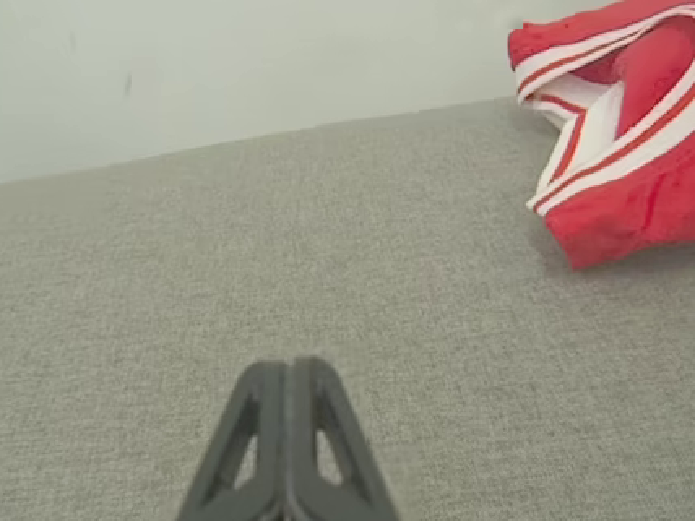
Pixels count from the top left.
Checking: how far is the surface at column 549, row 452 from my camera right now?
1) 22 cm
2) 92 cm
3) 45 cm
1) 22 cm
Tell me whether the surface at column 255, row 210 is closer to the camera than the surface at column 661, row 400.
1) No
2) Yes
1) No
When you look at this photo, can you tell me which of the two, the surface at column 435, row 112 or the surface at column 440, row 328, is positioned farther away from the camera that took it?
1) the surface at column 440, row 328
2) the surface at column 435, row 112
2) the surface at column 435, row 112
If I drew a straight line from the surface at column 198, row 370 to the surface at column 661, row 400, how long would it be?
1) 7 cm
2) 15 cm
2) 15 cm
